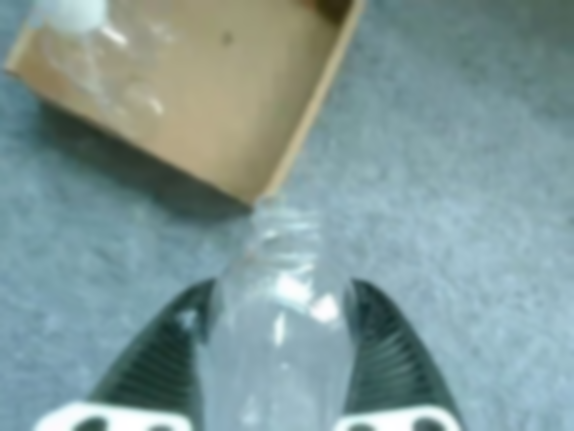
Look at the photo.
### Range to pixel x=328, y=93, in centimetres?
27.9cm

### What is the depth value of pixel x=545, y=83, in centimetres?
30.8cm

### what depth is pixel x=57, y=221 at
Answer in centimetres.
24.4cm

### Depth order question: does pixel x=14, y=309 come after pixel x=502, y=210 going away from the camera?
No

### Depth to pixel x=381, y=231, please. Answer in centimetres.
27.7cm

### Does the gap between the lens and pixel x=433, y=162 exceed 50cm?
No

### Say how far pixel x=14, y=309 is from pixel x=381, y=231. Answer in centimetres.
23.1cm

